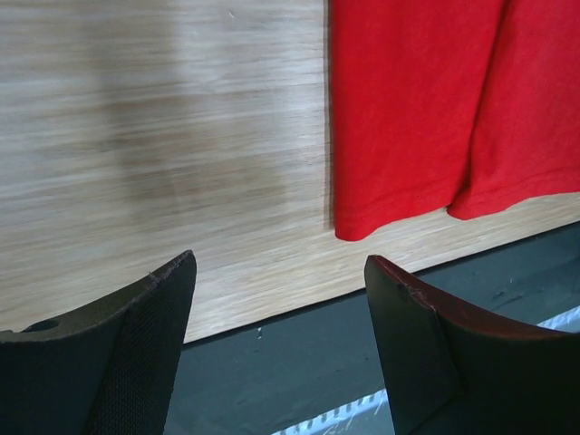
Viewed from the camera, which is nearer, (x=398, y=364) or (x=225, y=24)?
(x=398, y=364)

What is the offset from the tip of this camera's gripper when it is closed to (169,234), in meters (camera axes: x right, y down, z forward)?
(-0.052, -0.011, 0.014)

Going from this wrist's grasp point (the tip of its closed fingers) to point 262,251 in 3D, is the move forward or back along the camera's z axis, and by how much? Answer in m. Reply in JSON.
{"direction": "forward", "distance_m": 0.037}

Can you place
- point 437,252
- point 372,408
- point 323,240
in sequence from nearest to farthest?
point 323,240
point 437,252
point 372,408

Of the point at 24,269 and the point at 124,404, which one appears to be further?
the point at 24,269

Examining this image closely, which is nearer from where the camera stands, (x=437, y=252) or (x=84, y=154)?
(x=84, y=154)

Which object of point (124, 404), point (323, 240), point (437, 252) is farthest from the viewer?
point (437, 252)

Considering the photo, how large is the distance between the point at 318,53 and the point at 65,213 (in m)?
0.124

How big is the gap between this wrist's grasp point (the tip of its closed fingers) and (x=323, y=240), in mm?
55

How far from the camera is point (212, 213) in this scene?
0.167 m

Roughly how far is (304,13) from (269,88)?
1.28 inches

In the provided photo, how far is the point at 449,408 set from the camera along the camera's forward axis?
0.076 m

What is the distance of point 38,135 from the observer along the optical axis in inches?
5.02

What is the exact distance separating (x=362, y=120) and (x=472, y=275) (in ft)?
0.545

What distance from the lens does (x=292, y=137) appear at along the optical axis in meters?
0.165

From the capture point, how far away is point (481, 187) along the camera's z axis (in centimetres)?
21.1

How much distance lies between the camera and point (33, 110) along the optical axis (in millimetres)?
124

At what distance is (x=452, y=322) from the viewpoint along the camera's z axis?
7.8 centimetres

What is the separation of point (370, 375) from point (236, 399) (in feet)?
0.341

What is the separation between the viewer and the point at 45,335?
0.066 meters

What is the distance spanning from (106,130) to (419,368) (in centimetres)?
13.4

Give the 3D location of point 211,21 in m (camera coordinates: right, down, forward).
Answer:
(-0.030, -0.074, 0.132)

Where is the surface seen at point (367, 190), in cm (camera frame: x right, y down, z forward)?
(4.0, -1.5, 18.4)

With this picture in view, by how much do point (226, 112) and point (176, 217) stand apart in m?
0.052

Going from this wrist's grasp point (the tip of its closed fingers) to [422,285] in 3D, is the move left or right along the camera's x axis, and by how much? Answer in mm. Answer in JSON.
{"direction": "right", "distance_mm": 43}

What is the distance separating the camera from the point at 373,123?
171mm

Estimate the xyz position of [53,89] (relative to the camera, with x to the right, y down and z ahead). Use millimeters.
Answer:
(-83, -46, 123)
